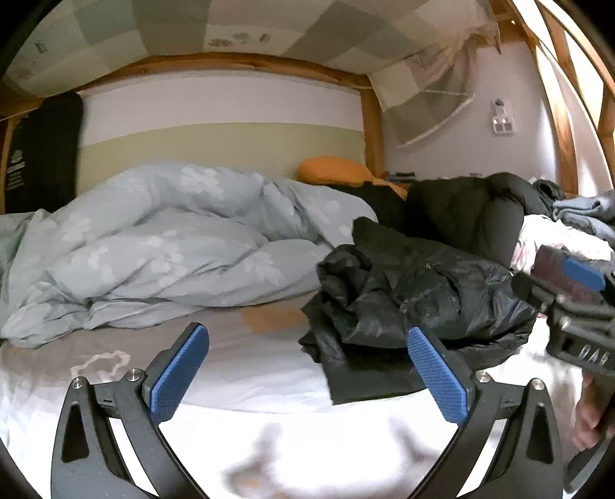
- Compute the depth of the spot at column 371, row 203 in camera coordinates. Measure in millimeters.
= 810
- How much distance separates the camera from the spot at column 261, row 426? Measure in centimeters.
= 17.8
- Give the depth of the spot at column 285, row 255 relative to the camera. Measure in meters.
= 0.483
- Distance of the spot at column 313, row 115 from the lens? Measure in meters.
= 1.023
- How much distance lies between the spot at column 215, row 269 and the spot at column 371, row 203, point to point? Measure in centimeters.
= 61.0
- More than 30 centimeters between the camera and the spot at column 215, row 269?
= Yes
